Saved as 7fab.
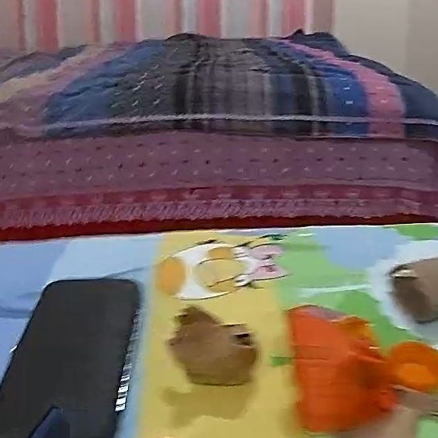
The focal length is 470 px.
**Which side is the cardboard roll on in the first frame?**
right

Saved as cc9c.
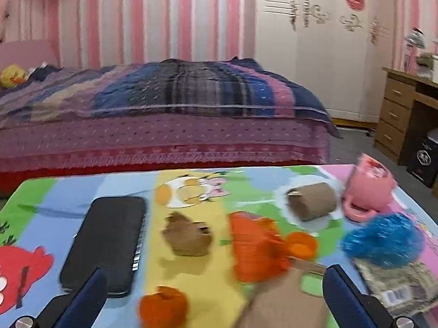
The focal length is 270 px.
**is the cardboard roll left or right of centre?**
right

